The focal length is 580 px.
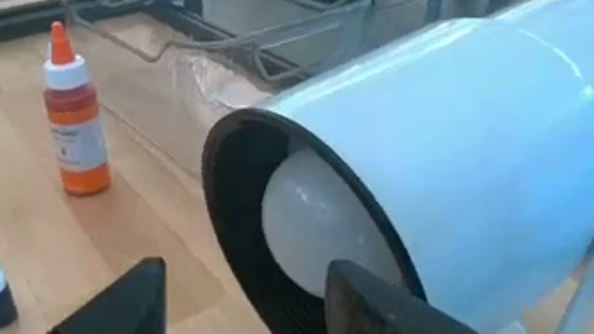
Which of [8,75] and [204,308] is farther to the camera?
[8,75]

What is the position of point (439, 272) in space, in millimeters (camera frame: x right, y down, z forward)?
(35, 27, 151)

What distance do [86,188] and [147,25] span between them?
365 mm

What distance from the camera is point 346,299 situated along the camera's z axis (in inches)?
3.82

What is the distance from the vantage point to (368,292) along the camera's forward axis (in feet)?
0.30

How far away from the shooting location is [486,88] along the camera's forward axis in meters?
0.18

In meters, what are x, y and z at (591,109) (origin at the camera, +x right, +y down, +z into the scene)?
(0.087, -0.017, 0.192)

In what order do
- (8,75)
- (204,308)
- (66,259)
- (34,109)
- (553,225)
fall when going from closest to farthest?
(553,225), (204,308), (66,259), (34,109), (8,75)

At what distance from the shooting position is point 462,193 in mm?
159

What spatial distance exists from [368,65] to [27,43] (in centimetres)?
58.3

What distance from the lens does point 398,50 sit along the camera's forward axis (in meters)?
0.20

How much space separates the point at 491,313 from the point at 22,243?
28.3cm

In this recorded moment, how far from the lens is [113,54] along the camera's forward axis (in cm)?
54.5

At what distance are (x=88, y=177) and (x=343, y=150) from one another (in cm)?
27.9

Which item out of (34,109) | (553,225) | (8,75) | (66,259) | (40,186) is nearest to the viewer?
(553,225)

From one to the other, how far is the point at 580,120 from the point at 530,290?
2.07 inches

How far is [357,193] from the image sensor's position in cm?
14.8

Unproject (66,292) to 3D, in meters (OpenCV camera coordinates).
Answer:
(-0.129, 0.070, 0.305)

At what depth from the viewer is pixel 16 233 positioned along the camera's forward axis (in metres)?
0.35

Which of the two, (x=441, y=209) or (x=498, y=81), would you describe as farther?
(x=498, y=81)

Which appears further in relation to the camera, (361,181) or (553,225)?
(553,225)

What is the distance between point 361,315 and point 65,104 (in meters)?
0.32

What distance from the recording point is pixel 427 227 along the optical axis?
5.91 inches
